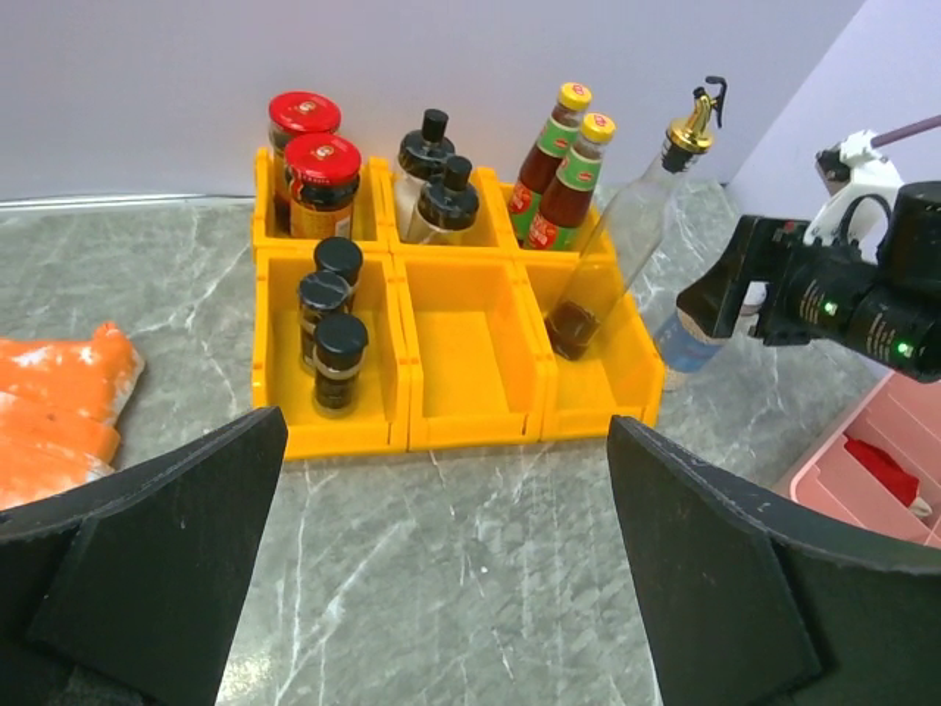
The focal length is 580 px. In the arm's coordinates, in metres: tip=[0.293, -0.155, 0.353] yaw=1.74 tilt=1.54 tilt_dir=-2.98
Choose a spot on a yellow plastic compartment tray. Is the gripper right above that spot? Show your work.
Yellow plastic compartment tray: pixel (377, 425)
Spot straight below the gripper: (341, 660)
Offset right in the image ~ 0.001 m
Offset up in the image ~ 0.165 m
Image right, in the arm's axes = (cos(yaw), sin(yaw)) = (cos(1.74), sin(1.74)) = (-0.168, 0.986)
Image up, in the arm's axes = (-sin(yaw), cos(yaw)) = (-0.986, -0.168)
Move = offset right * image right + offset up * image up = 0.001 * (-0.168, 0.986) + 0.165 * (-0.986, -0.168) = (-0.163, -0.027) m
Goal = tip + move = (0.293, -0.155) + (-0.163, -0.027) = (0.130, -0.182) m
Length of the move = sqrt((-0.163)**2 + (-0.027)**2) = 0.165 m
Lined up (within 0.02 m)? 0.165 >= 0.02, so no
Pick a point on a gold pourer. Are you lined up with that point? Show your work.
Gold pourer: pixel (691, 133)
Spot straight below the gripper: (341, 660)
Offset right in the image ~ 0.186 m
Offset up in the image ~ 0.313 m
Image right, in the arm's axes = (cos(yaw), sin(yaw)) = (cos(1.74), sin(1.74)) = (-0.168, 0.986)
Image up, in the arm's axes = (-sin(yaw), cos(yaw)) = (-0.986, -0.168)
Move = offset right * image right + offset up * image up = 0.186 * (-0.168, 0.986) + 0.313 * (-0.986, -0.168) = (-0.340, 0.131) m
Goal = tip + move = (0.293, -0.155) + (-0.340, 0.131) = (-0.047, -0.024) m
Length of the move = sqrt((-0.340)**2 + 0.131**2) = 0.364 m
Lined up (within 0.02 m)? 0.364 >= 0.02, so no
